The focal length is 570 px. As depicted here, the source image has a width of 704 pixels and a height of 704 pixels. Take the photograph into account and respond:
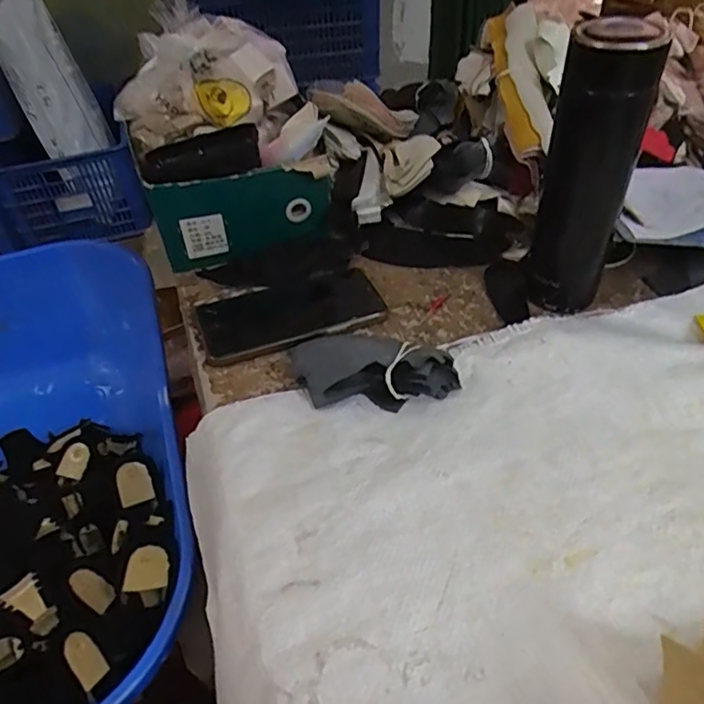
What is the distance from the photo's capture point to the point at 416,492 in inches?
15.33

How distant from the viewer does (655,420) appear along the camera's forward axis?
1.389 feet

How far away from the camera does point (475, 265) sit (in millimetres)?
575

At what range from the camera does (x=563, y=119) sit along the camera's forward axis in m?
0.420

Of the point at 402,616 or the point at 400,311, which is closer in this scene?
the point at 402,616

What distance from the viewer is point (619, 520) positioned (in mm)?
372

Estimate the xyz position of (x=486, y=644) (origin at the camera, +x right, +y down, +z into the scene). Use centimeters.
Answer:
(7.5, 16.2, 32.2)

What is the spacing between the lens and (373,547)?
1.190ft

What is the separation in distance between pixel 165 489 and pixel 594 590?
0.359m

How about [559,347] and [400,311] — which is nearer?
[559,347]

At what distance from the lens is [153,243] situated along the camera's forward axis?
124.5 cm

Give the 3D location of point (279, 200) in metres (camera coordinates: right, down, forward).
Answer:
(-0.072, -0.150, 0.565)

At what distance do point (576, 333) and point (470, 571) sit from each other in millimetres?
224

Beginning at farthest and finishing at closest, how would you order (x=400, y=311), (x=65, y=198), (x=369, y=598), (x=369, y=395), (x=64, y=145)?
1. (x=64, y=145)
2. (x=65, y=198)
3. (x=400, y=311)
4. (x=369, y=395)
5. (x=369, y=598)

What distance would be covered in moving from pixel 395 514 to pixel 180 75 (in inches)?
21.09

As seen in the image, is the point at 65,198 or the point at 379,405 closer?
the point at 379,405

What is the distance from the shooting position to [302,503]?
15.07 inches

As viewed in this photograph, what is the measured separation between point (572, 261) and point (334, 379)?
231 millimetres

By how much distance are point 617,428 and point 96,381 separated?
67.9cm

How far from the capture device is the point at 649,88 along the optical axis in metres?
0.389

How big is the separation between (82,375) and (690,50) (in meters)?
0.867

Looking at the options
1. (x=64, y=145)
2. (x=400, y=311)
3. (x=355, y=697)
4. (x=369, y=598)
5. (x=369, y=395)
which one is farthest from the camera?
(x=64, y=145)

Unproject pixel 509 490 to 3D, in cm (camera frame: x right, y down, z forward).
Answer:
(10.7, 9.3, 39.0)
